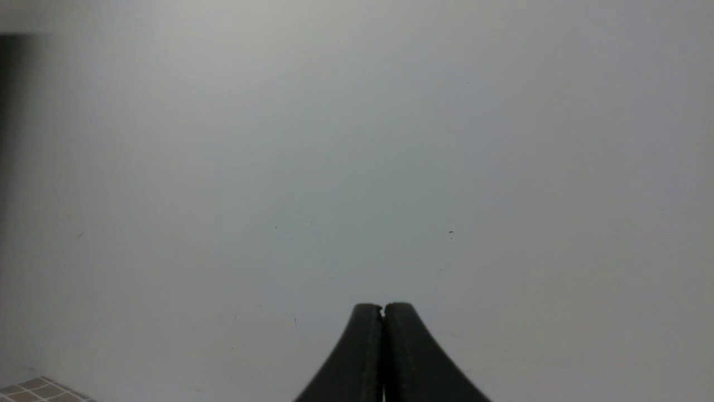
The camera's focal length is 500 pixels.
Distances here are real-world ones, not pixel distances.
Q: How far is the point at <266, 209> from the point at <145, 97>?
A: 27.8 centimetres
Q: So how far away from us is the point at <266, 209> in this picture?
A: 70.3 centimetres
Q: I'm trying to figure out how much farther back the point at <151, 63> is than the point at <494, 39>. Any idea?
A: 19.7 centimetres
Q: Could you estimate how far the point at <452, 125> is from the camera?
A: 60.1 centimetres
Q: how far away is the point at <590, 137> from the camera in this shot
A: 54.6 centimetres
Q: I want the one farther from the camera, the point at <145, 97> or the point at <640, 239>.
A: the point at <145, 97>
